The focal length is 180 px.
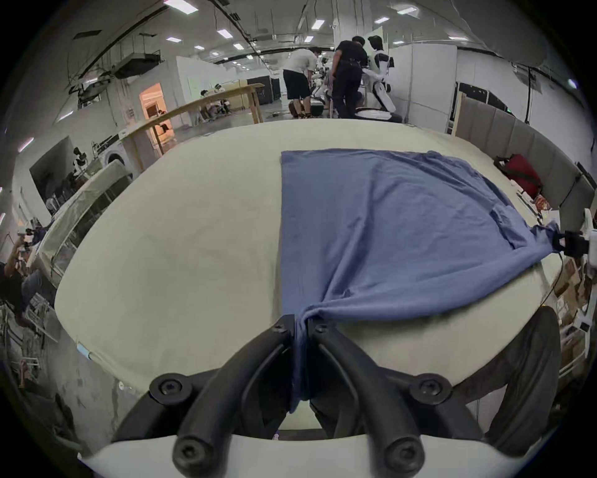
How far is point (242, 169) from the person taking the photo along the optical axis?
40.0cm

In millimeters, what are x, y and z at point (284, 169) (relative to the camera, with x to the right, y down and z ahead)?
(-31, -151, 362)

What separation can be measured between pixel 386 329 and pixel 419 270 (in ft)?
0.246

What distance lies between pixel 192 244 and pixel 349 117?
2.680 metres

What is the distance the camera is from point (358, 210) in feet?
0.749

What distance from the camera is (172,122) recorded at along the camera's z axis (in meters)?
4.484

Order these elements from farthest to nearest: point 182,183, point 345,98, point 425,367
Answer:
1. point 345,98
2. point 182,183
3. point 425,367

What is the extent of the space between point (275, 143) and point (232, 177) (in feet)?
0.811

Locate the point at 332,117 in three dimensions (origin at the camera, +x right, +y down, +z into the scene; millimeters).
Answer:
(580, -2073, 2522)

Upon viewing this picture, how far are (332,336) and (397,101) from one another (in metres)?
4.140

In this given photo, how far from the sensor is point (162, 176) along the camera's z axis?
0.501m

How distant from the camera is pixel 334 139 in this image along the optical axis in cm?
52.6

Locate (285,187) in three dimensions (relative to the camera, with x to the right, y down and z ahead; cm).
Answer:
(-2.3, -9.3, 30.8)

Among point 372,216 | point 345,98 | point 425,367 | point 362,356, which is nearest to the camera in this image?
point 362,356

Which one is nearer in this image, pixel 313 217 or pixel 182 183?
pixel 313 217

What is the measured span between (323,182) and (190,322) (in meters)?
0.279

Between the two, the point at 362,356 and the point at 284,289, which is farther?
the point at 284,289

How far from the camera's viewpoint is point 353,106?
197.8 cm

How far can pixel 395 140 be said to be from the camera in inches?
21.27

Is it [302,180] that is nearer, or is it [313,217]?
[313,217]

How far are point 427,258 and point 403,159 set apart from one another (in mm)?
304

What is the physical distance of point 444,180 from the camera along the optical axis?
28.8cm

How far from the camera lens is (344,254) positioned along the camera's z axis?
0.600ft
